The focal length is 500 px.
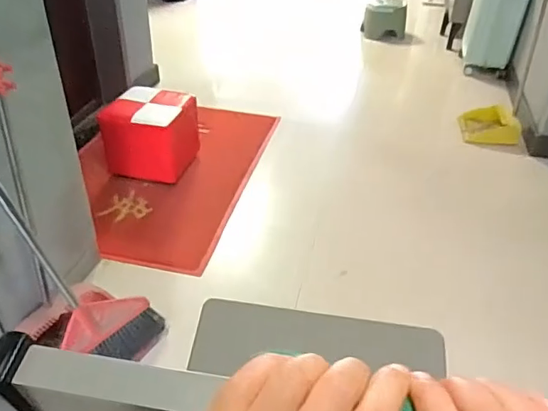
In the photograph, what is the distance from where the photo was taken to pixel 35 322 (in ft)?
4.00

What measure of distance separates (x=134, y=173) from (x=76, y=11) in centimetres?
77.4

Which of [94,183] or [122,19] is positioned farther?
[122,19]

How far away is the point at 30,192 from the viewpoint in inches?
41.26

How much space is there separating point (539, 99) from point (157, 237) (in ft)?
5.42

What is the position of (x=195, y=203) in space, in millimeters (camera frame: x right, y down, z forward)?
(-294, -9, 1855)

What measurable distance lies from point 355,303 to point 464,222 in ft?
1.87

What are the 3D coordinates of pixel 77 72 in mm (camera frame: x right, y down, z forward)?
(-855, -578, 2150)

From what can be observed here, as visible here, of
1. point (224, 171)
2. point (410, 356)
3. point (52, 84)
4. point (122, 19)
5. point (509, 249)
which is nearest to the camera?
point (410, 356)

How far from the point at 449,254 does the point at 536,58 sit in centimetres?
95.5

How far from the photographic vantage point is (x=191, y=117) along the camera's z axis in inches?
75.77

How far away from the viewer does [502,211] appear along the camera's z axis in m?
1.83

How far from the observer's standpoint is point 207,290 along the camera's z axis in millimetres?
1473

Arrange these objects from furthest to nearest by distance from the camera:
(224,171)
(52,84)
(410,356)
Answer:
(224,171) > (52,84) > (410,356)

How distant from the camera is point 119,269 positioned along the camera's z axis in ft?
4.90

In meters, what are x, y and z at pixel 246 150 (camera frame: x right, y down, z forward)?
(-0.119, -0.234, 2.128)

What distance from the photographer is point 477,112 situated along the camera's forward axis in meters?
2.34

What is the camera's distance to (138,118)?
171.9 cm

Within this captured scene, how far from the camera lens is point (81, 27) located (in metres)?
2.11

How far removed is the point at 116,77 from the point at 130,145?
661 millimetres

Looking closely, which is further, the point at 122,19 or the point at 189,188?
the point at 122,19

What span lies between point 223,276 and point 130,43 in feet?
4.46

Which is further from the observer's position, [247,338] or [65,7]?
[65,7]
